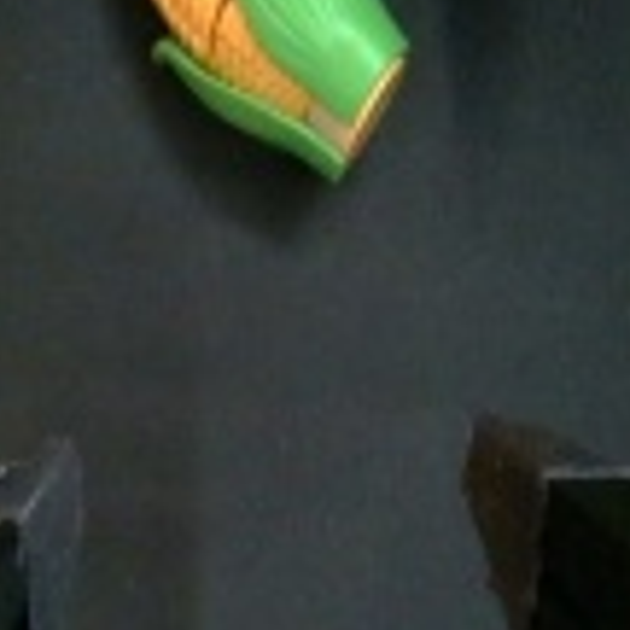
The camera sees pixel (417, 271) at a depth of 26.7cm.
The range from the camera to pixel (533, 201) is 27.9cm.
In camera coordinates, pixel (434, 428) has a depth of 26.0cm.
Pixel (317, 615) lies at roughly 24.4cm from the camera.
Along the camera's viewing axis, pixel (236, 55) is 24.4cm out.
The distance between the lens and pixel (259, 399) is 25.1cm.
